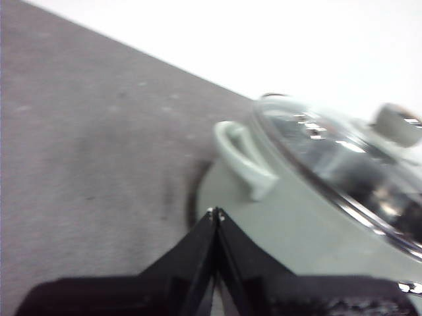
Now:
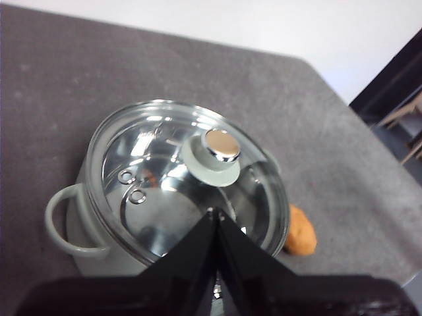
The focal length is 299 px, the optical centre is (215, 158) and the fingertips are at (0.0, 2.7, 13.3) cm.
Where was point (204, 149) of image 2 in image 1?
[391, 112]
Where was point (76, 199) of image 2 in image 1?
[237, 136]
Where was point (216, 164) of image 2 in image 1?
[405, 130]
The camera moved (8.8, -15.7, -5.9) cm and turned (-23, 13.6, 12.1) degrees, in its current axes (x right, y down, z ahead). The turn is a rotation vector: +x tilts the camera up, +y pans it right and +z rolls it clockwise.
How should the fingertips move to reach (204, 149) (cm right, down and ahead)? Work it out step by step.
In image 1: (391, 112)
Lens distortion: small
Without the rotation = (391, 112) rotated by (23, -13.6, -12.1) degrees = (300, -47)
Disparity in y = -47 - 149 = -196 px
Pixels from centre = -47 - 158 = -205 px
Depth = (focal length * move down - pixels from centre * move ahead) / disparity = (299 * (-15.7) - (-205) * (-5.9)) / (-196) = (-4694.3 - 1209.5) / (-196) = -5903.8 / (-196) = 30.1 cm
Right of the camera = (x - centre x) * depth / focal length = (204 - 215) * 30.1 / 299 = -1.1 cm
Down from the camera = (y - centre y) * depth / focal length = (149 - 158) * 30.1 / 299 = -0.9 cm
Offset = (right, down, depth) - fingertips = (-1.1, -0.9, 30.1) - (0.0, 2.7, 13.3) = (-1.1, -3.6, 16.8) cm
Between the fingers? no
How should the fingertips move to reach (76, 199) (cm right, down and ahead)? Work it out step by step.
In image 1: (237, 136)
Lens distortion: small
Without the rotation = (237, 136) rotated by (23, -13.6, -12.1) degrees = (143, 7)
Disparity in y = 7 - 199 = -192 px
Pixels from centre = 7 - 158 = -151 px
Depth = (focal length * move down - pixels from centre * move ahead) / disparity = (299 * (-15.7) - (-151) * (-5.9)) / (-192) = (-4694.3 - 890.9) / (-192) = -5585.2 / (-192) = 29.1 cm
Right of the camera = (x - centre x) * depth / focal length = (76 - 215) * 29.1 / 299 = -13.5 cm
Down from the camera = (y - centre y) * depth / focal length = (199 - 158) * 29.1 / 299 = 4.0 cm
Offset = (right, down, depth) - fingertips = (-13.5, 4.0, 29.1) - (0.0, 2.7, 13.3) = (-13.5, 1.3, 15.8) cm
Between the fingers? no
